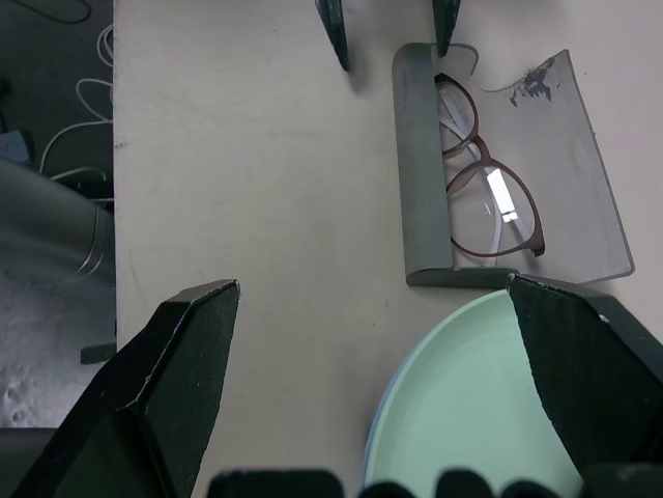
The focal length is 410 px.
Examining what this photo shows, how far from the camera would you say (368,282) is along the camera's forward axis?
0.202 metres

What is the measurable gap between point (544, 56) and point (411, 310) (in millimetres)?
221

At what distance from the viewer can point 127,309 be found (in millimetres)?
176

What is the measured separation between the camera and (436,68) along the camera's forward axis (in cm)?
26.0

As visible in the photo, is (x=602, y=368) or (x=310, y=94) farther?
(x=310, y=94)

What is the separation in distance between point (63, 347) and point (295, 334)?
831 millimetres

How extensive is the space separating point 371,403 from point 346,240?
7.8 cm

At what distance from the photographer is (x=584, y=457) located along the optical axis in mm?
73

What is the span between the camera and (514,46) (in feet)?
0.939

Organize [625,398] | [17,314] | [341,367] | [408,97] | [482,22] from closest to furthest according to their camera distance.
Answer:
1. [625,398]
2. [341,367]
3. [408,97]
4. [482,22]
5. [17,314]

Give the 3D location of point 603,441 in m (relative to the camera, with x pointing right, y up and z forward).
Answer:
(0.047, -0.033, 0.069)

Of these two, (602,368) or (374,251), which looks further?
(374,251)

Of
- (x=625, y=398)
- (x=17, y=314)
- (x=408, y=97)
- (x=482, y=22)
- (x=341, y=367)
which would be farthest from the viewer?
(x=17, y=314)

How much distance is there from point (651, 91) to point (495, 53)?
0.126 m

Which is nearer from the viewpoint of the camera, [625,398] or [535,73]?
[625,398]

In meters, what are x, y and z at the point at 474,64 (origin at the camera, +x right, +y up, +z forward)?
(0.099, 0.122, 0.270)

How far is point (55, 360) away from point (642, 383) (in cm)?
97.2

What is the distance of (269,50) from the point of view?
9.46 inches

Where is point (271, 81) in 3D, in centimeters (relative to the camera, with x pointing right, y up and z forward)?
(-3.1, 9.5, 23.3)

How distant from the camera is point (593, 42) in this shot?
30.6cm

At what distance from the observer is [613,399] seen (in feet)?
0.219

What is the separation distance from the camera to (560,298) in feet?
0.266

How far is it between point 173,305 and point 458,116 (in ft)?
0.724
